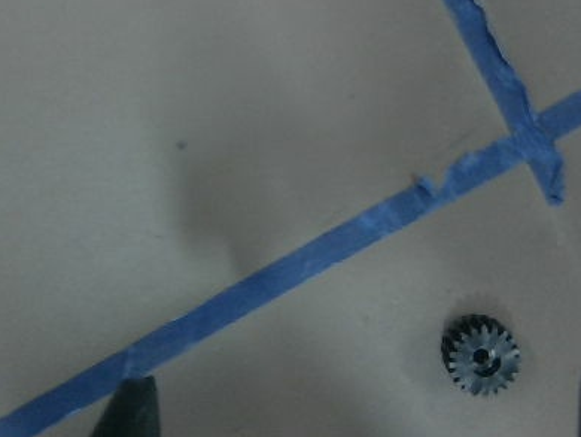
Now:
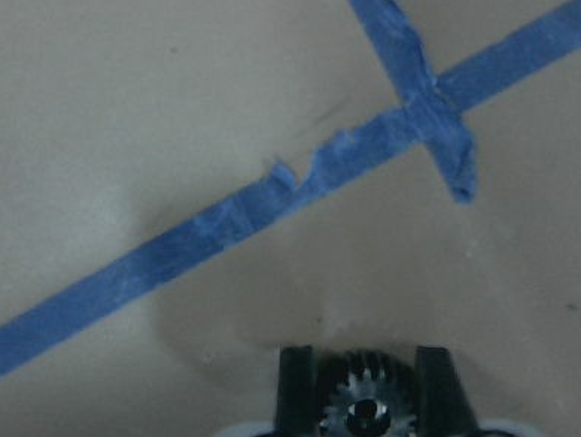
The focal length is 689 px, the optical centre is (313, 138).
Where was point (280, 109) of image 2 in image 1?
[424, 137]
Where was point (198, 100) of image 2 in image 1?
[366, 131]
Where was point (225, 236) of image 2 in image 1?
[382, 229]
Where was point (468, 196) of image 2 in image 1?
[559, 200]
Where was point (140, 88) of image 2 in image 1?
[326, 122]
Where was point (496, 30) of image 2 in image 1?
[579, 82]
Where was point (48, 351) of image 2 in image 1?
[251, 313]
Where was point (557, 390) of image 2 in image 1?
out of view
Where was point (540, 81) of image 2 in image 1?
out of view
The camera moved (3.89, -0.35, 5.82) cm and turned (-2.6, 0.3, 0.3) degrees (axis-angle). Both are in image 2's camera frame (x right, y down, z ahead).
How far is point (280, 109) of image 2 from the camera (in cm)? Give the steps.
In image 1: (424, 137)
Lens distortion: small
Corrected for the turn = (424, 137) rotated by (2.6, -0.3, -0.3) degrees = (420, 105)
Disparity in x = 420 - 280 = 140 px
Pixels from centre = 420 - 313 = 107 px
Depth = (focal length * move right - pixels from centre * move ahead) / disparity = (689 * 3.89 - 107 * 5.82) / 140 = (2680.21 - 622.74) / 140 = 2057.47 / 140 = 14.7 cm
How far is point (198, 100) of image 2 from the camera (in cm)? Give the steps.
In image 1: (366, 131)
Lens distortion: small
Corrected for the turn = (366, 131) rotated by (2.6, -0.3, -0.3) degrees = (362, 99)
Disparity in x = 362 - 198 = 164 px
Pixels from centre = 362 - 313 = 49 px
Depth = (focal length * move right - pixels from centre * move ahead) / disparity = (689 * 3.89 - 49 * 5.82) / 164 = (2680.21 - 285.18) / 164 = 2395.03 / 164 = 14.6 cm
